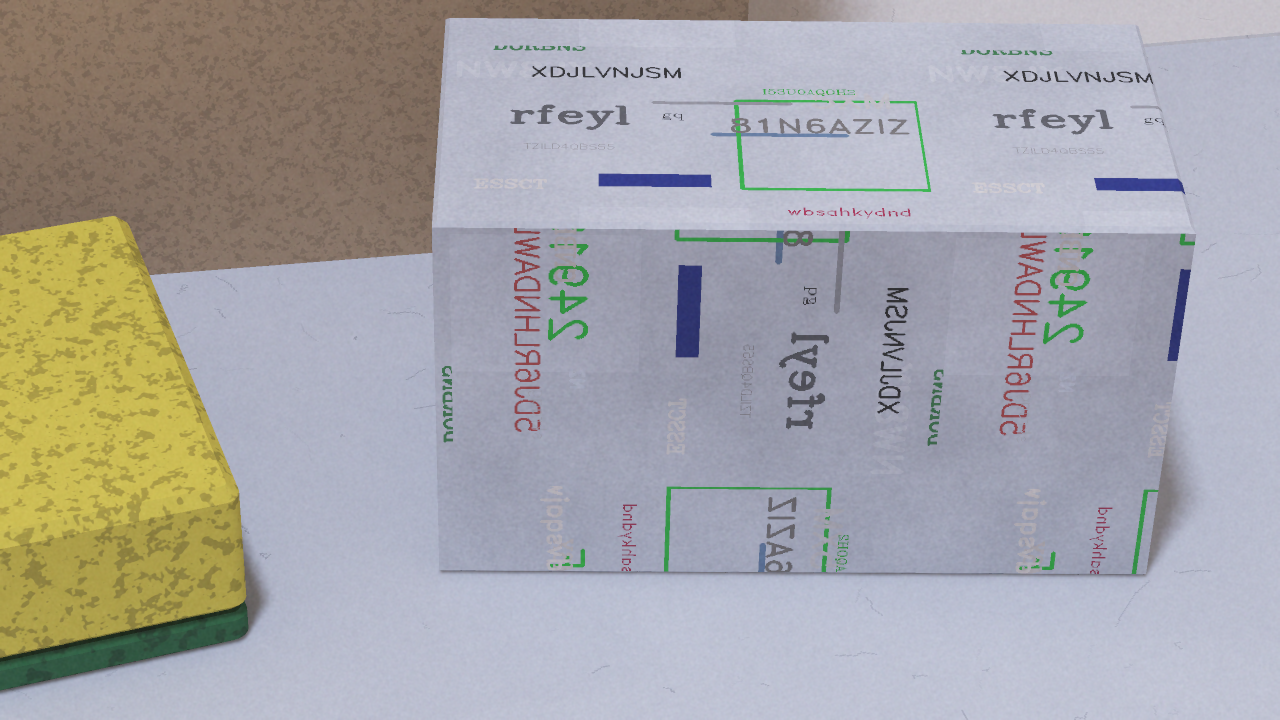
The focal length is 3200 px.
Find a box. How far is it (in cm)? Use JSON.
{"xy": [802, 296], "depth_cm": 51.1}
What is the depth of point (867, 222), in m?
0.50
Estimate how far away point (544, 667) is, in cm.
52.5
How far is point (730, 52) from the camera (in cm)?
54.6
